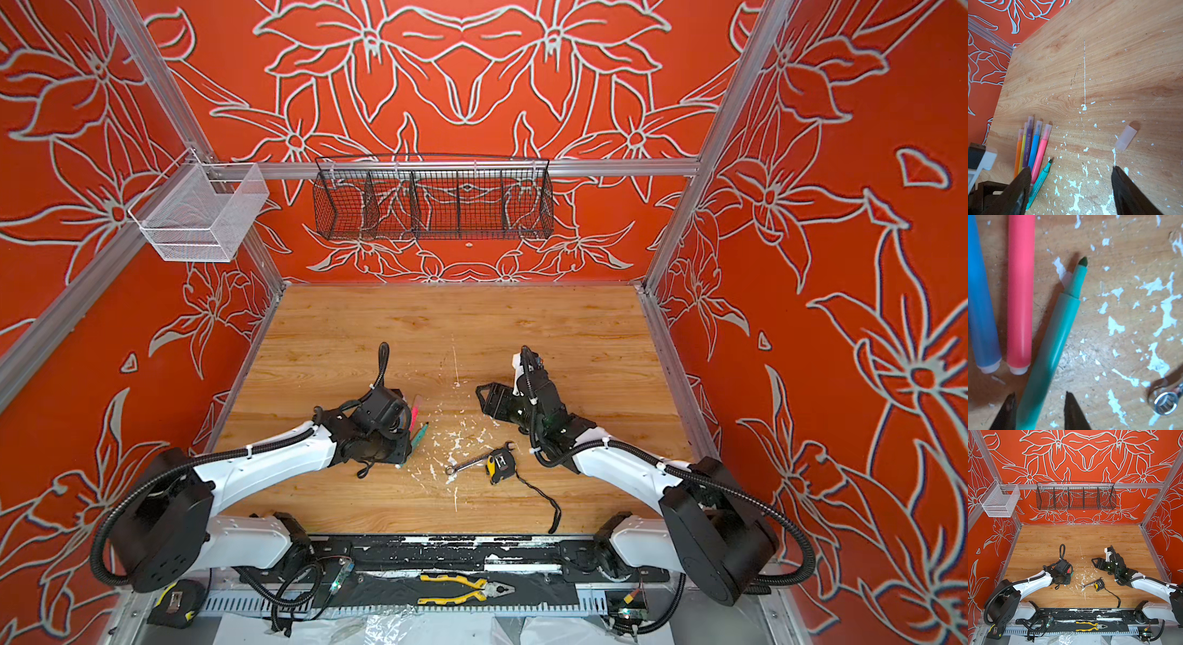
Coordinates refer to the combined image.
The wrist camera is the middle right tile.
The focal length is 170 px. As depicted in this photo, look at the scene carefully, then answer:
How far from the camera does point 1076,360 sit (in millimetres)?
129

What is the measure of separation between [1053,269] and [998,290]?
39 mm

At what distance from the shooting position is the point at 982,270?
0.080 meters

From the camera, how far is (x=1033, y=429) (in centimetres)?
11.1

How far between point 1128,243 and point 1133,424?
5.50 inches

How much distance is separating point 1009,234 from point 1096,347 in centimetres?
9.6

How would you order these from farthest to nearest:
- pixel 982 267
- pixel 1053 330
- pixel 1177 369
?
pixel 1177 369, pixel 1053 330, pixel 982 267

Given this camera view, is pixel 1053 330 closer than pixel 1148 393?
Yes

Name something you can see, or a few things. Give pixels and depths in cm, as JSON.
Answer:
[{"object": "green pen", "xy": [1049, 345], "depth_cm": 10.5}]

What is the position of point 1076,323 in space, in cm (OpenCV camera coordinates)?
(-0.1, 0.1, 12.4)

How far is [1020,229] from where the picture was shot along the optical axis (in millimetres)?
84

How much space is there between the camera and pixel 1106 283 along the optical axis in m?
0.127

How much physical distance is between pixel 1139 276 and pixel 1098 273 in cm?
3.5

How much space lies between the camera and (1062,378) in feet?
0.418

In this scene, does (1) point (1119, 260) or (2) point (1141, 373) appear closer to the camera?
(1) point (1119, 260)

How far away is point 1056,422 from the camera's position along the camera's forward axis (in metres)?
0.132

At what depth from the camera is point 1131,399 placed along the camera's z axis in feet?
0.520

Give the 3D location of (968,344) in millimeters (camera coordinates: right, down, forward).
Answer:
(-67, 14, 94)
